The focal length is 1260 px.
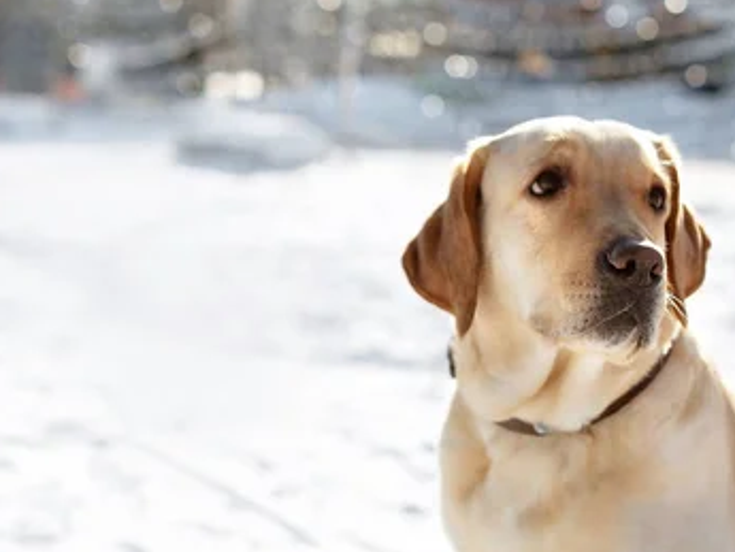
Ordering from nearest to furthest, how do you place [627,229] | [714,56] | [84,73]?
[627,229] → [714,56] → [84,73]

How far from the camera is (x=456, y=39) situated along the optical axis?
22.0 meters

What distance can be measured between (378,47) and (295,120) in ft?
15.3

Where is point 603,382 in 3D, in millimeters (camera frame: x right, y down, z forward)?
(407, 183, 2186)

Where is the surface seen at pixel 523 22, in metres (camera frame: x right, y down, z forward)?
(2.64, -4.31, 21.31)

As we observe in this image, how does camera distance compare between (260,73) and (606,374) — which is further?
(260,73)

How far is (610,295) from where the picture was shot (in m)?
2.09

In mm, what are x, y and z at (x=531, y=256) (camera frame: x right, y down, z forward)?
(288, -34, 2219)

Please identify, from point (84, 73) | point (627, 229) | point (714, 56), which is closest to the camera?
point (627, 229)

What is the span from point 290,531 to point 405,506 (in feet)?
1.47

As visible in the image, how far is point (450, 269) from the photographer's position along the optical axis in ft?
7.56

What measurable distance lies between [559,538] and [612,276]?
1.44ft

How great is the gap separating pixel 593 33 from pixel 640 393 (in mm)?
19647

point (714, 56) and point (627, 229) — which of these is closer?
point (627, 229)

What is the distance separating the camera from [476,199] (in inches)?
91.0

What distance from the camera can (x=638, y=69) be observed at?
2141cm

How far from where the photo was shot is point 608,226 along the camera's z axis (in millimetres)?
2118

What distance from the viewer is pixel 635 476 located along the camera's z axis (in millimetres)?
2092

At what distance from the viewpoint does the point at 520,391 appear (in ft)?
7.35

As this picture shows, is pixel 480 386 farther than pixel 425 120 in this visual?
No

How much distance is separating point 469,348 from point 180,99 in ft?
77.5

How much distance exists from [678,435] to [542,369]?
0.26 meters

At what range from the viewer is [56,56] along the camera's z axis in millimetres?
33629
